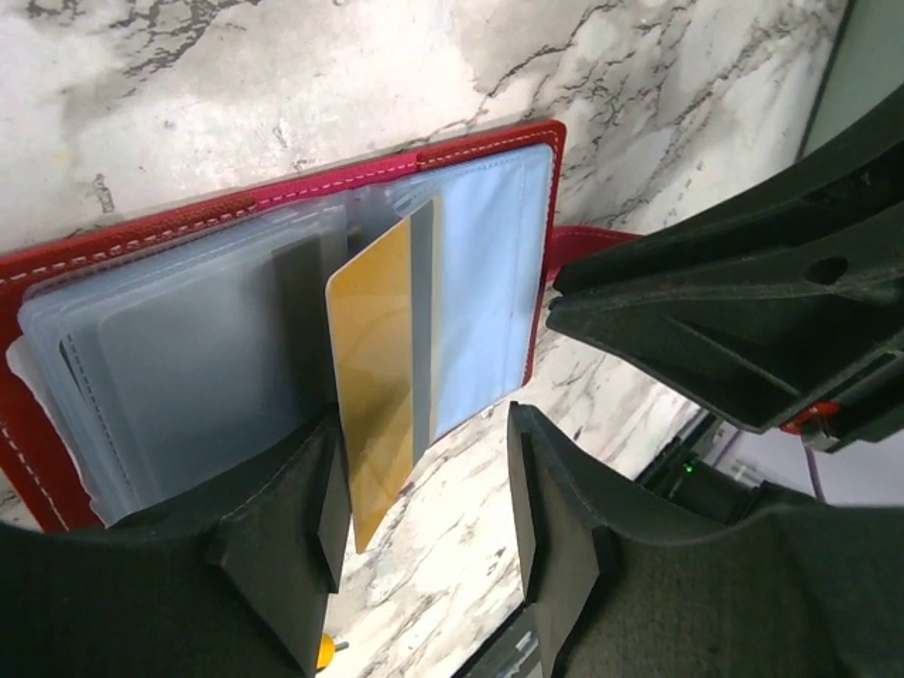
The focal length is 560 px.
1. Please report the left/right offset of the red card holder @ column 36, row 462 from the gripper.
Left by 7.1 centimeters.
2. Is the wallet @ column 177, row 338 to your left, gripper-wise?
Yes.
